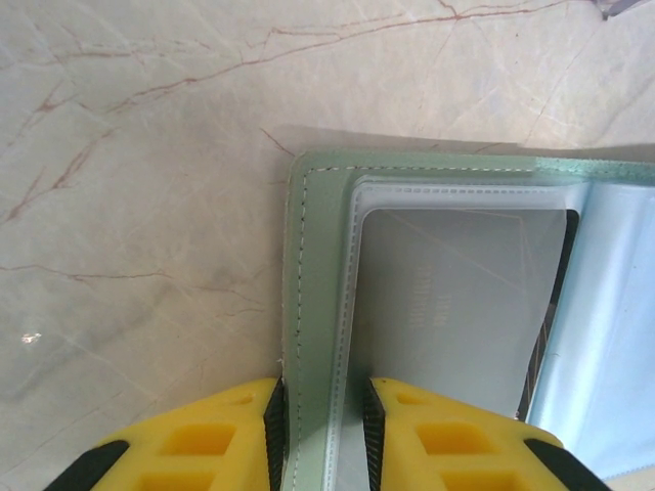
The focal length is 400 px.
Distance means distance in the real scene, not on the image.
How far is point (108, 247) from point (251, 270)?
26 millimetres

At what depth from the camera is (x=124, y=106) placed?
6.6cm

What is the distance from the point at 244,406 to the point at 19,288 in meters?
0.045

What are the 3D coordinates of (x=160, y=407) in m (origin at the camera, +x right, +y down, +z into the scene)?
(-0.034, 0.034, 0.084)

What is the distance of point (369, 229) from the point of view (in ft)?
0.274

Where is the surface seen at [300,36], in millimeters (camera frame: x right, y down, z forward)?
(-4, -38, 72)

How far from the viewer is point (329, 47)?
74mm

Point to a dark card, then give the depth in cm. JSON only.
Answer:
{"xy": [461, 297], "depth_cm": 9.6}

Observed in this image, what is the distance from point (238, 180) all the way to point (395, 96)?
0.036 meters

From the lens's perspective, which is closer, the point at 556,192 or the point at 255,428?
the point at 255,428

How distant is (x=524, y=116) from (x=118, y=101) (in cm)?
8.5

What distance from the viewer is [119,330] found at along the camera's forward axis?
0.252 ft

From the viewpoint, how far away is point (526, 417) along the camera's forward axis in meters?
0.118

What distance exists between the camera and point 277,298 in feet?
0.281

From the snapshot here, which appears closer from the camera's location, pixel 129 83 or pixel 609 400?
pixel 129 83

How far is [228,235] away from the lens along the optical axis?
78mm

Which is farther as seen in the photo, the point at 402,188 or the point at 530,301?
the point at 530,301

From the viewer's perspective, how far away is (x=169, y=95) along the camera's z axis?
0.068 meters
